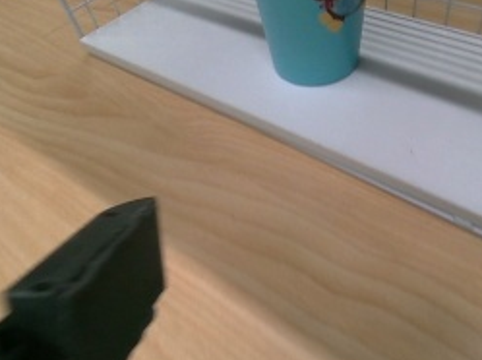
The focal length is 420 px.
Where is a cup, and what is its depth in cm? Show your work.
Position in the image: (310, 10)
Opposite edges: (262, 19), (362, 19)
Apparent size = 362 - 262 = 100 px
Physical size ≈ 6.6 cm
Depth = focal length · physical size / apparent size = 420 · 6.6 / 100 = 27.7 cm
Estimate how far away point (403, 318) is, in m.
0.19
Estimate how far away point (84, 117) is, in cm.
30.7
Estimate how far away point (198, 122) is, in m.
0.29
